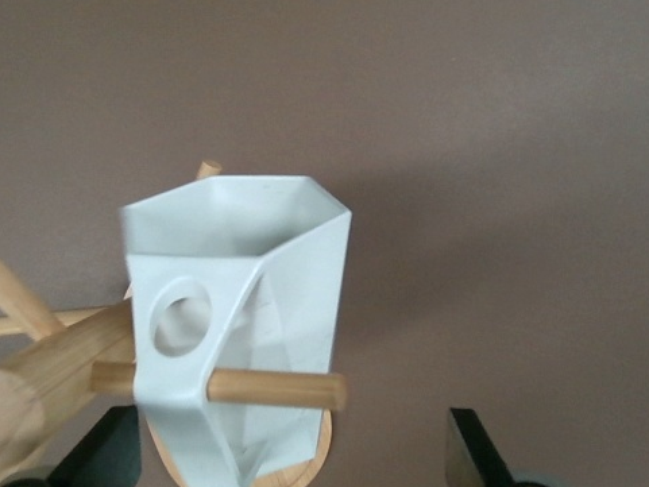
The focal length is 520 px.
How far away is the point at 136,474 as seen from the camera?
15.1 centimetres

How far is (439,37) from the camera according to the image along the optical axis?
426mm

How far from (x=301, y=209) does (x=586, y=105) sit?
352 mm

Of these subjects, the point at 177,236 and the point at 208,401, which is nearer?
the point at 208,401

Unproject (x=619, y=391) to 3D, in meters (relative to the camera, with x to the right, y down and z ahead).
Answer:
(0.256, 0.129, 0.449)

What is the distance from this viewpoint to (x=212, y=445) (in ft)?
0.508

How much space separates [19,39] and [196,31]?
0.438 ft

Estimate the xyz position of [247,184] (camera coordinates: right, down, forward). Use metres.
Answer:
(-0.030, -0.023, 0.204)

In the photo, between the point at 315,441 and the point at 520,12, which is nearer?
the point at 315,441

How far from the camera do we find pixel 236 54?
41.1 centimetres

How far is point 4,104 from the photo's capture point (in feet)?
1.301

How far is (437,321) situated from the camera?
1.420 feet

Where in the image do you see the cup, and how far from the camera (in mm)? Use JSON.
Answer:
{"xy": [281, 277], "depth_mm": 158}

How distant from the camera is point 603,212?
44.3cm

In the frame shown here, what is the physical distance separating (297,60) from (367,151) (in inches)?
3.61

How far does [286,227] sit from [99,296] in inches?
10.69

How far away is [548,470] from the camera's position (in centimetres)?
44.5

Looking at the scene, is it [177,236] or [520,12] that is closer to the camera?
[177,236]
